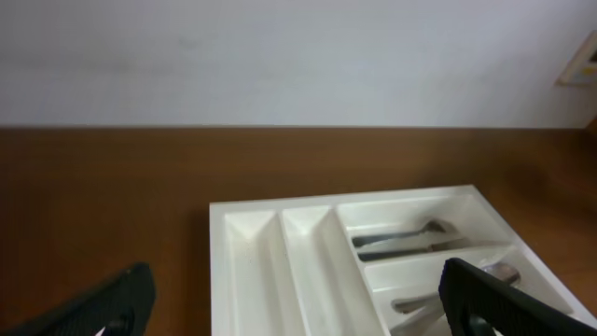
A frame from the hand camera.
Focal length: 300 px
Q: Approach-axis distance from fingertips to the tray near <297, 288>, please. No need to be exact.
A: 17 cm.
